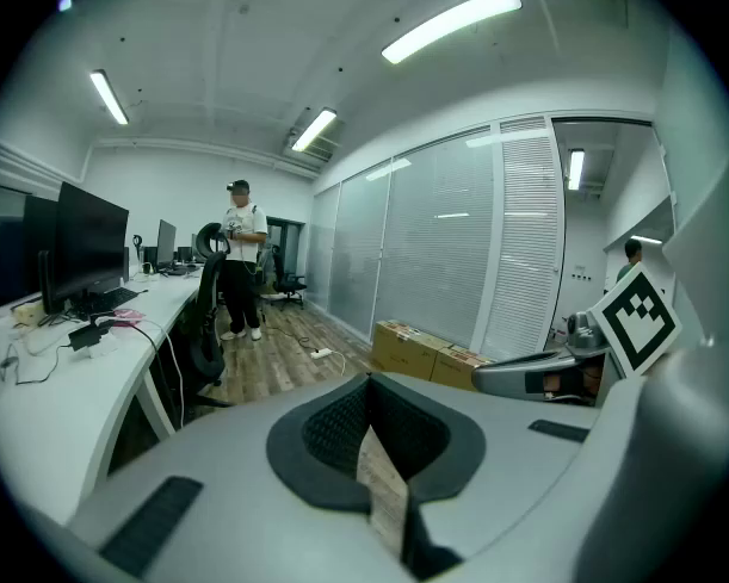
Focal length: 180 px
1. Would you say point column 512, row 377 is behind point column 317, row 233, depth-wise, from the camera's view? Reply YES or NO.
NO.
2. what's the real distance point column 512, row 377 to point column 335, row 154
About 12.6 feet, straight-line.
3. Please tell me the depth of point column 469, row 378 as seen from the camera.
3.5 feet.
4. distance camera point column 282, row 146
Approximately 9.1 feet.
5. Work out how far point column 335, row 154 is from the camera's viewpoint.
Depth: 9.4 feet.
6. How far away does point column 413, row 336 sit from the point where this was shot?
Depth: 4.9 feet.
